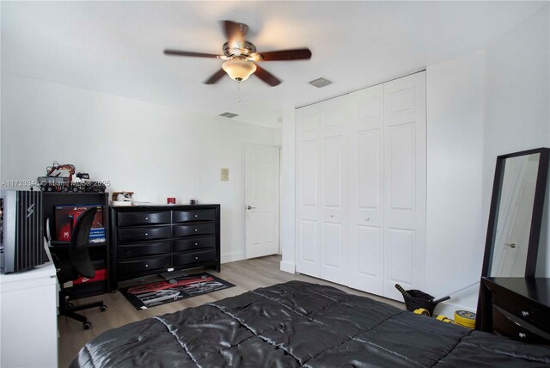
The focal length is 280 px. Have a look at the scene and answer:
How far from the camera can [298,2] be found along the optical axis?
77.6 inches

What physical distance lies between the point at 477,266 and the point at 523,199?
806 millimetres

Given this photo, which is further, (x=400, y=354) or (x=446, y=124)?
(x=446, y=124)

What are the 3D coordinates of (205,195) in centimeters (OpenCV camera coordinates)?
(-120, 20, 481)

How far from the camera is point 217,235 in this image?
439 cm

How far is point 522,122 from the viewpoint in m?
2.24

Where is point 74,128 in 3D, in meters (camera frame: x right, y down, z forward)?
(-2.60, -0.72, 3.59)

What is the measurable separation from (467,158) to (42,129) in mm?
4788

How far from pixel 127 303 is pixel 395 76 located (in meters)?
4.03

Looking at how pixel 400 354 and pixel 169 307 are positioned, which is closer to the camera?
pixel 400 354

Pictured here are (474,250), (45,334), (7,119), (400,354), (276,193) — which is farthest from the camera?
(276,193)

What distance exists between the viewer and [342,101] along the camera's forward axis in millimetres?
3779

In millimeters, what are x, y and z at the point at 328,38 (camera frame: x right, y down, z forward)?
(468, -1268, 2414)

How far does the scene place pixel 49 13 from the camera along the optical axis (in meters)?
2.09

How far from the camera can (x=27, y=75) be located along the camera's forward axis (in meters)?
3.23

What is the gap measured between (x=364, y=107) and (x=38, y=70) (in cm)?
384

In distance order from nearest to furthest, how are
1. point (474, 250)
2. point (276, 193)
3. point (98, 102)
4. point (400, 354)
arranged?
1. point (400, 354)
2. point (474, 250)
3. point (98, 102)
4. point (276, 193)

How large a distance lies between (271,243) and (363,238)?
8.04 feet

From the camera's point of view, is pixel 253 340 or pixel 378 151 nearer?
pixel 253 340

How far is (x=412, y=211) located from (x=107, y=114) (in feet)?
13.5

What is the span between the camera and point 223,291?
354 centimetres

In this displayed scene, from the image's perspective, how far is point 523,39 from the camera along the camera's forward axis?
2219mm

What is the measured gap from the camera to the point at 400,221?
319 centimetres
